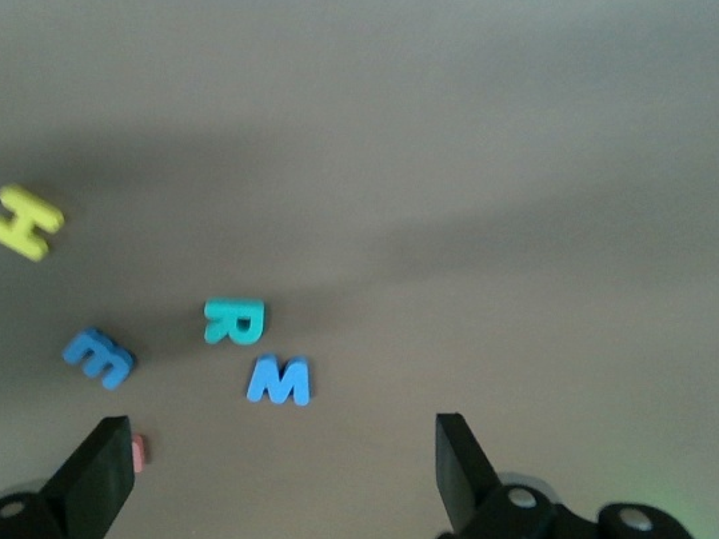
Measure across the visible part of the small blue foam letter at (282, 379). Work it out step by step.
True size ~ 3.4 cm
Edges: (253, 378), (309, 381)
Size in pixels = sqrt((309 - 253)**2 + (381 - 378)**2) = 56 px
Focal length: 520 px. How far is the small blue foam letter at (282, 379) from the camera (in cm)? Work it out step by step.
Distance = focal length * true size / size in pixels = 520 * 3.4 / 56 = 31.6 cm
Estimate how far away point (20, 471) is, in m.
0.341
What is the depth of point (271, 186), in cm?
27.9
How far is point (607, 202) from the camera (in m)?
0.289
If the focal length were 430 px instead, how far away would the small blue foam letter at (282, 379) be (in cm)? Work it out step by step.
Distance = focal length * true size / size in pixels = 430 * 3.4 / 56 = 26.1 cm
